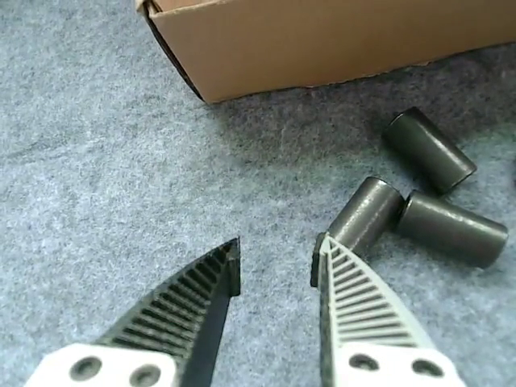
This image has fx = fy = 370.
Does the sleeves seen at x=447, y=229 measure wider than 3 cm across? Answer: no
